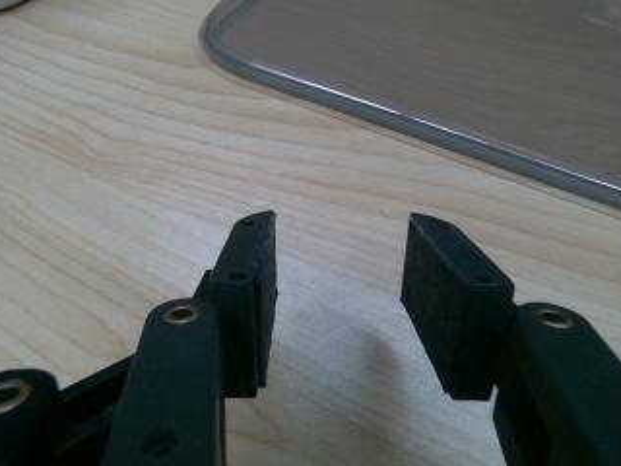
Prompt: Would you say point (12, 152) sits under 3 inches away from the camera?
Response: No.

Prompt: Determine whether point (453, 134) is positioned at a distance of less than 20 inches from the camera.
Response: Yes.

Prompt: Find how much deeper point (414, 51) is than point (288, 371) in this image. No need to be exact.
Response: 3 inches.

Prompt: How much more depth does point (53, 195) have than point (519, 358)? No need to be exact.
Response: 3 inches.

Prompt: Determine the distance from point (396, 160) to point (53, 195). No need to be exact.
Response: 5 inches.

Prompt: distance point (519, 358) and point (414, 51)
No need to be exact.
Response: 7 inches.

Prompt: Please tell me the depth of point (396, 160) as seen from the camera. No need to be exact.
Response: 6 inches.

